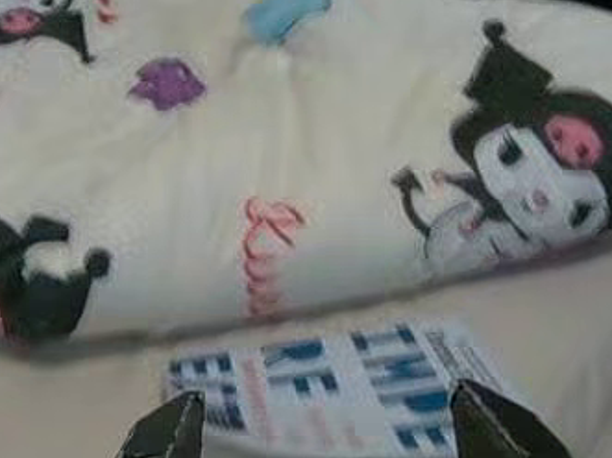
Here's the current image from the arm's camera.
Q1. How much farther than pixel 415,401 is pixel 370,194 from the camera? Reply in plain English.
A1. That's about 7.6 centimeters.

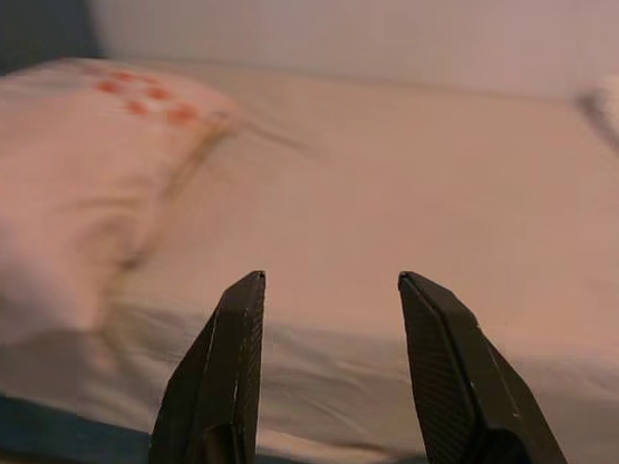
Q2. How much farther than pixel 30,318 is pixel 125,96 from the camera? Reply in plain English.
A2. That's about 18.7 centimeters.

